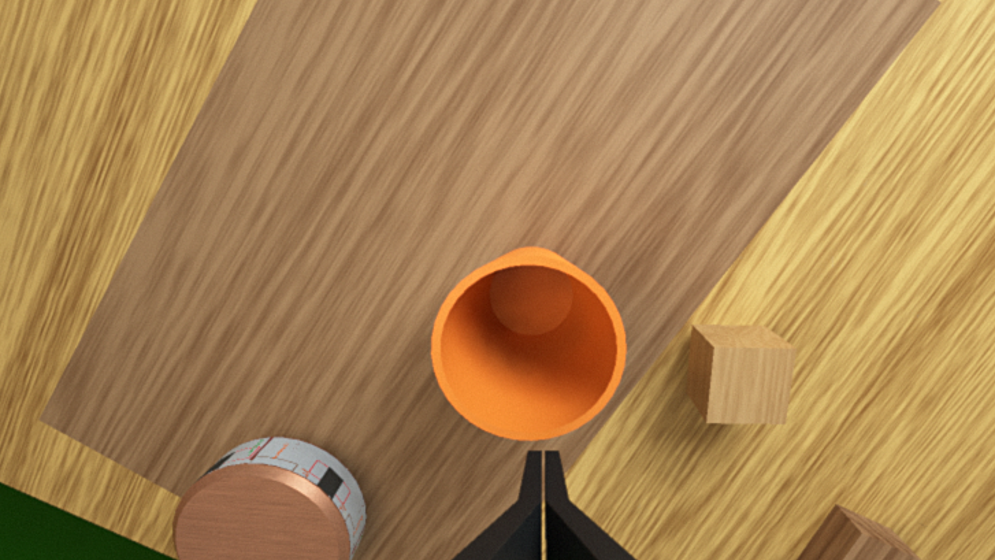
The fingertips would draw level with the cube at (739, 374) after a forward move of 0.074 m.
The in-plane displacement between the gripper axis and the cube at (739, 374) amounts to 0.087 m right and 0.009 m up.
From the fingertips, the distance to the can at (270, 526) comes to 0.162 m.
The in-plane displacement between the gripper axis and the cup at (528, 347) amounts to 0.007 m left and 0.016 m up.
